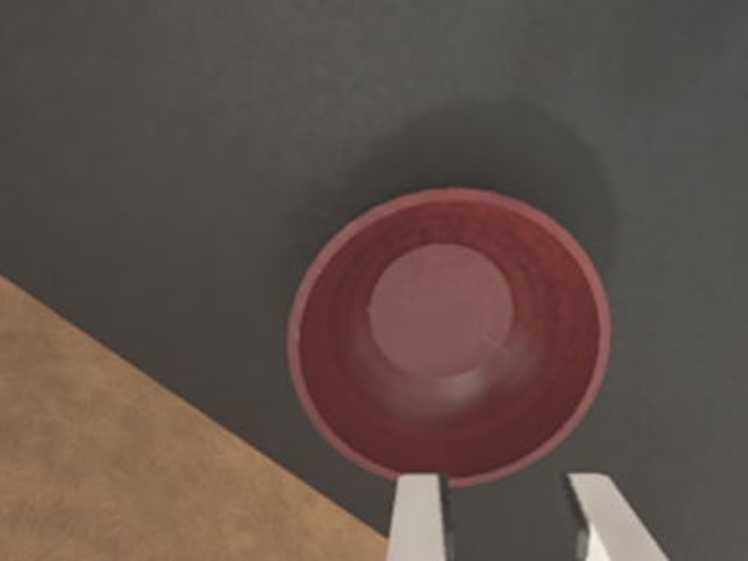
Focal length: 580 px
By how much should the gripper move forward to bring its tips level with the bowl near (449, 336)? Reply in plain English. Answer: For the fingertips to be even with the bowl near (449, 336), the arm must advance 9.5 cm.
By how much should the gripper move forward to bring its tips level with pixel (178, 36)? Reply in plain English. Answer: For the fingertips to be even with pixel (178, 36), the arm must advance 9.8 cm.
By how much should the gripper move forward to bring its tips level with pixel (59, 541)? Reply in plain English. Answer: For the fingertips to be even with pixel (59, 541), the arm must advance 21.8 cm.
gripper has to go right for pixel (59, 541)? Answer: no
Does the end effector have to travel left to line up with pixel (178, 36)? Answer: yes
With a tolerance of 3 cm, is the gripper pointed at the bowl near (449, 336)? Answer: yes
